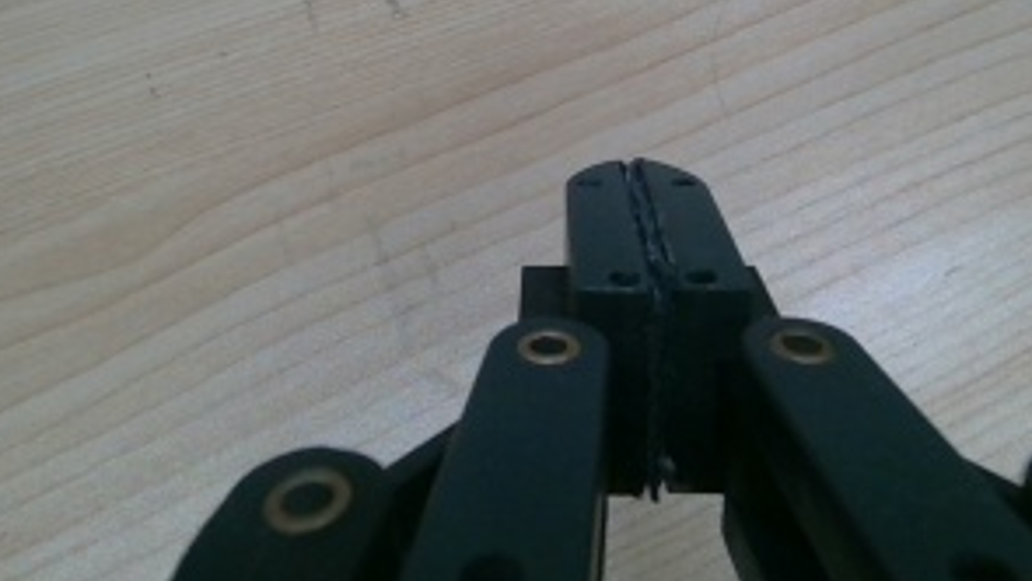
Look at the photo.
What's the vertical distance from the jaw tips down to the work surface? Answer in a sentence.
The drop is 4.1cm.

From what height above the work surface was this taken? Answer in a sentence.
The camera is at 14.4cm.

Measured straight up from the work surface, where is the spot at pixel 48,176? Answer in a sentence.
Its height is 0.0cm.

